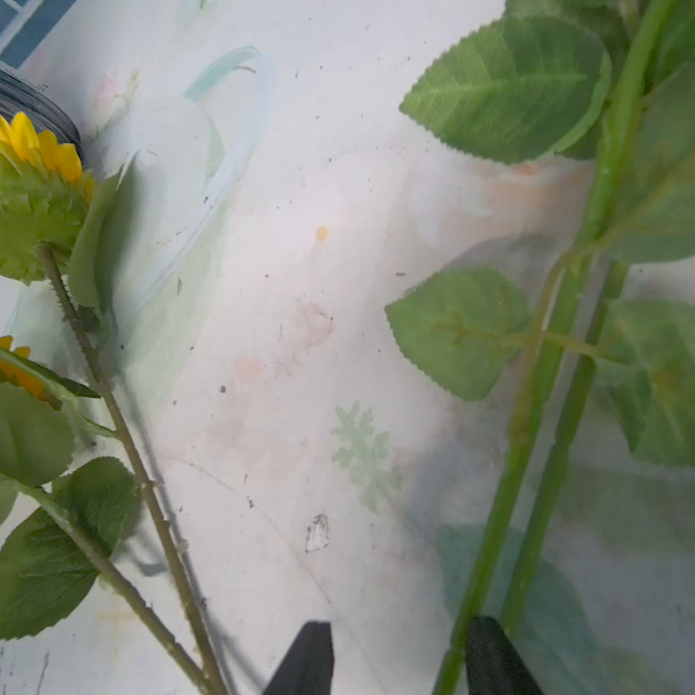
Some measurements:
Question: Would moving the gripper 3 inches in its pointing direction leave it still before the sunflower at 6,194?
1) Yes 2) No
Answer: 1

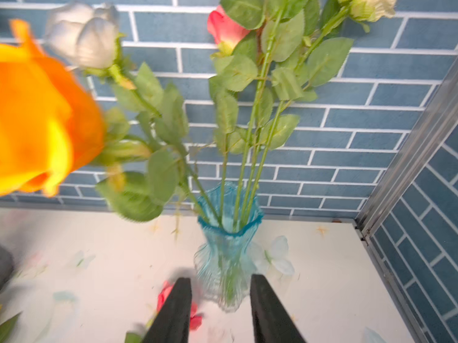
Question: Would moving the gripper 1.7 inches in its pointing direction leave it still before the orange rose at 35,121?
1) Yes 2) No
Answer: 2

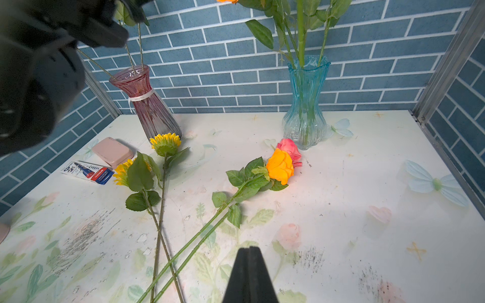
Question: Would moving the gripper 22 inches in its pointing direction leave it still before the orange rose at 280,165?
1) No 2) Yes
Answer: 1

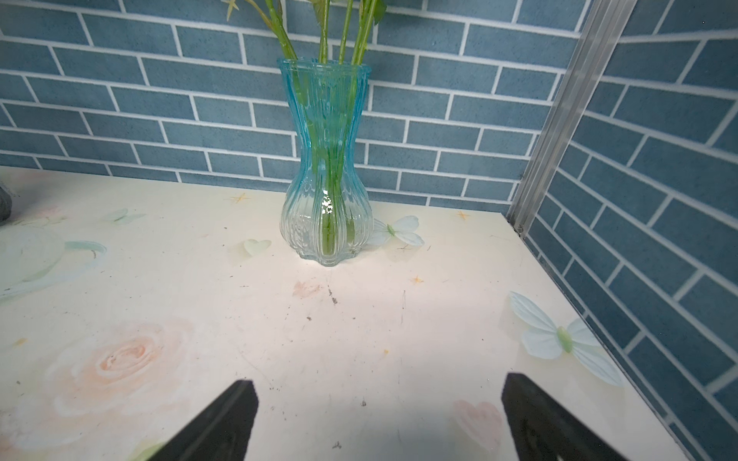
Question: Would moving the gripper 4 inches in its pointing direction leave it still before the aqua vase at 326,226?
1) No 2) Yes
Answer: 2

